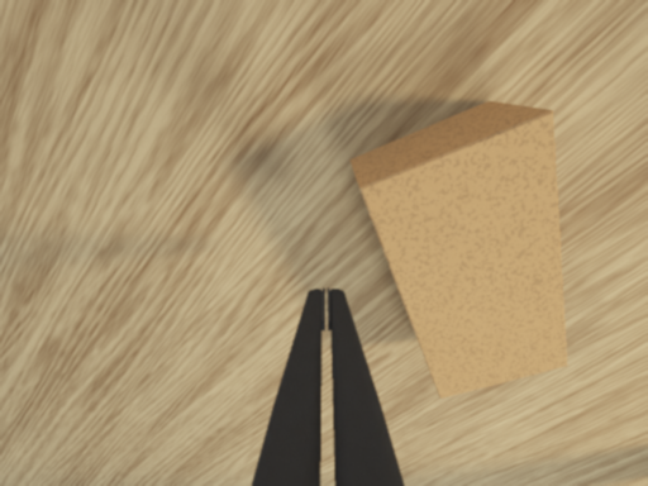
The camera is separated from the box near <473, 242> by 13.4 cm.
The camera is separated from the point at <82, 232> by 18.3 cm.
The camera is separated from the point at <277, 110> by 15.2 cm.
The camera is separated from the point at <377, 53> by 14.1 cm.
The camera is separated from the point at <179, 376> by 24.5 cm.
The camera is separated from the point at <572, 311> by 21.7 cm.
